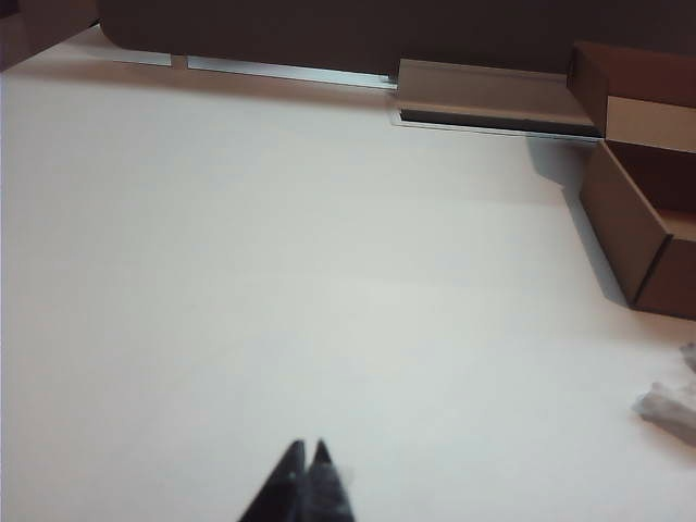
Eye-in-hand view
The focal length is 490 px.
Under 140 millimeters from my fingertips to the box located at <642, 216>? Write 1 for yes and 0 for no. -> 0
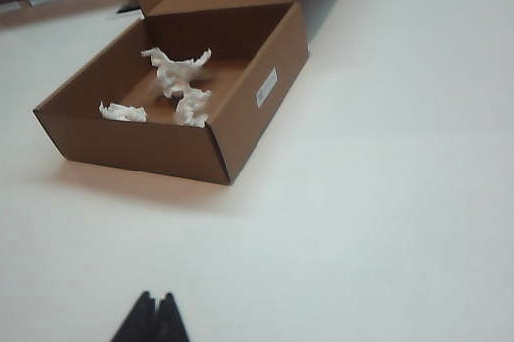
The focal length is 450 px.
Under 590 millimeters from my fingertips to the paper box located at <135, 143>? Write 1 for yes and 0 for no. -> 1
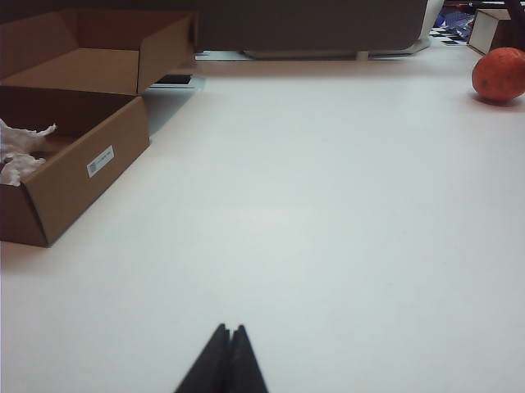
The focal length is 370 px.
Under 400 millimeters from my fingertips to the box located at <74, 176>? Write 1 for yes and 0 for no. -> 1
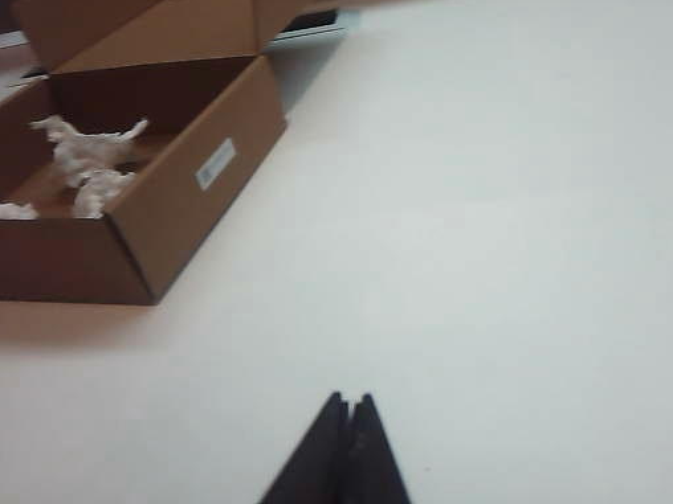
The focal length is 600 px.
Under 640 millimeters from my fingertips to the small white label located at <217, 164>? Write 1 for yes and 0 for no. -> 1
